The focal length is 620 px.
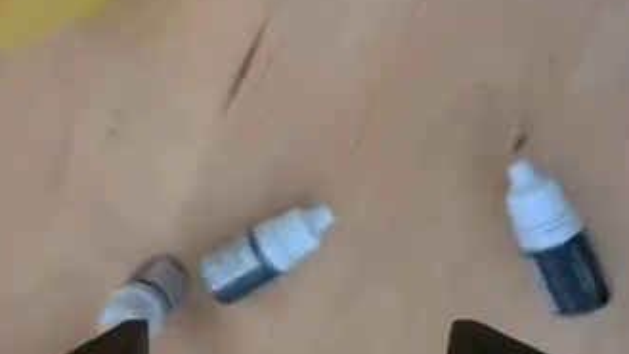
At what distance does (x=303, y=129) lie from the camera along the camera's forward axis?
0.206 m

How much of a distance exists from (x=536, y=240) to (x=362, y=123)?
62 mm

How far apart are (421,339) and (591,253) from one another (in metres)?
0.061

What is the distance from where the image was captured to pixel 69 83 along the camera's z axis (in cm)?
21.3

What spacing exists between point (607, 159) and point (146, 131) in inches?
5.74

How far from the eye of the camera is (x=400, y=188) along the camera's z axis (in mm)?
206

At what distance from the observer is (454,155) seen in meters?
0.203

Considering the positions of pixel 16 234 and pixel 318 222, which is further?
pixel 16 234

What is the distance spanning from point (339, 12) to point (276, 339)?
113mm

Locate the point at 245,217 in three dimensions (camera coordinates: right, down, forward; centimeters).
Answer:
(-2.4, 1.4, 21.4)

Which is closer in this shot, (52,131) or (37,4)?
(37,4)

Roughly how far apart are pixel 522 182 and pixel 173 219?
115 mm

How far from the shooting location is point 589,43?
192mm

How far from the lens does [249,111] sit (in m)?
0.207

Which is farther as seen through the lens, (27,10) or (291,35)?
(291,35)

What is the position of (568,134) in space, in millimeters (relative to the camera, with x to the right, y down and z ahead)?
(75, -12, 197)

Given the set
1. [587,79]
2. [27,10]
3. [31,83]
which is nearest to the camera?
[27,10]

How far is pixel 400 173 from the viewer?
8.09 inches

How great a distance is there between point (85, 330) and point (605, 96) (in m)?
0.196

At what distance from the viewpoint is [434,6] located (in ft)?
0.640

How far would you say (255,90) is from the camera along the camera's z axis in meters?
0.206

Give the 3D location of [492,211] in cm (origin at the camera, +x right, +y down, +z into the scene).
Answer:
(5.5, 1.1, 20.4)

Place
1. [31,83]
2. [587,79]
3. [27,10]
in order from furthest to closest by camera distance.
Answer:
[31,83], [587,79], [27,10]
